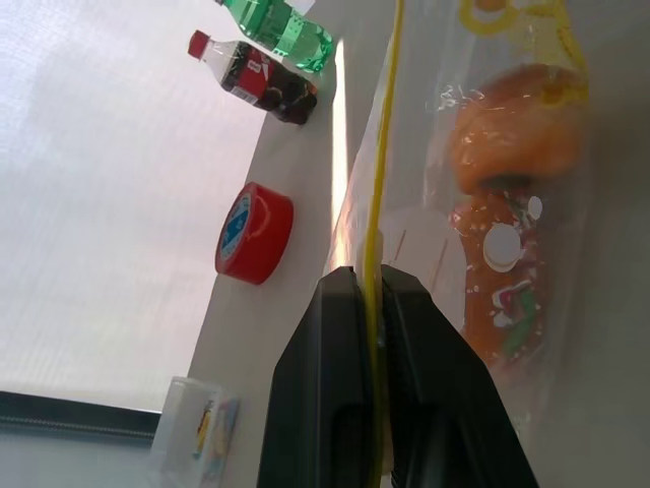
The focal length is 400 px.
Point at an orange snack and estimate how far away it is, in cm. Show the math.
Pixel: (495, 224)
Edge pixels: (494, 193), (505, 366)
Size in the image = sqrt((505 - 494)**2 + (366 - 193)**2) = 173 px
Real size ~ 7.2 cm
Distance = focal length * real size / size in the image = 400 * 7.2 / 173 = 16.6 cm
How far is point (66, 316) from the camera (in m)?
0.726
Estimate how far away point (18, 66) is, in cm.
68.7
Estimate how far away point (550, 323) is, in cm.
16.1
